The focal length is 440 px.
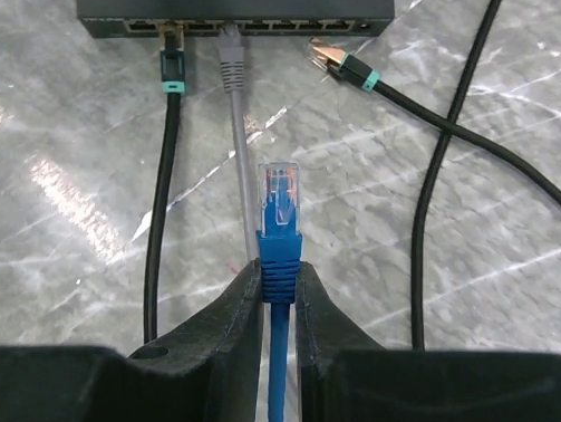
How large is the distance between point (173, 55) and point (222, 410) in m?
0.193

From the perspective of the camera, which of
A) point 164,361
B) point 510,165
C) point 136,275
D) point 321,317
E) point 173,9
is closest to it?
point 164,361

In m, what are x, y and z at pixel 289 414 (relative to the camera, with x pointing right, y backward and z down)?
(0.005, -0.243, 0.114)

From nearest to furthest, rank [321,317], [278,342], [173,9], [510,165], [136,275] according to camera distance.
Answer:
[321,317] < [278,342] < [173,9] < [136,275] < [510,165]

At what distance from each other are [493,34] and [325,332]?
248 millimetres

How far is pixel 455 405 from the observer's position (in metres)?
0.031

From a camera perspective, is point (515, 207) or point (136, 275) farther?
point (515, 207)

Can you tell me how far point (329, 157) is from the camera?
9.78 inches

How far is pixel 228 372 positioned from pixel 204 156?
0.179m

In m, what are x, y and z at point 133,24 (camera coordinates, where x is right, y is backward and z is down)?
(-0.073, -0.220, -0.092)

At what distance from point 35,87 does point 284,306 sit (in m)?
0.185

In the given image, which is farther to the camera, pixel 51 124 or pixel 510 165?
pixel 510 165

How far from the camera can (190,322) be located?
0.307 ft

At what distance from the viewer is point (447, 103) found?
257 mm

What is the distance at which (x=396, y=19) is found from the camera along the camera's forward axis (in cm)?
25.4

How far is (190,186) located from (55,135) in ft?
0.242

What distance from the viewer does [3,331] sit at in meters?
0.228

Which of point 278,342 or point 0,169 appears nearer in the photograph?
point 278,342

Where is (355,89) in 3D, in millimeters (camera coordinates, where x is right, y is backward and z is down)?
(43, -250, -69)

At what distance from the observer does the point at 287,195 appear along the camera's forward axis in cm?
12.9

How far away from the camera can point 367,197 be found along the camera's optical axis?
0.822 feet

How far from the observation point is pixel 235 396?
8.3 cm

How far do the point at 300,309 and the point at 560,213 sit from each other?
23.6 centimetres
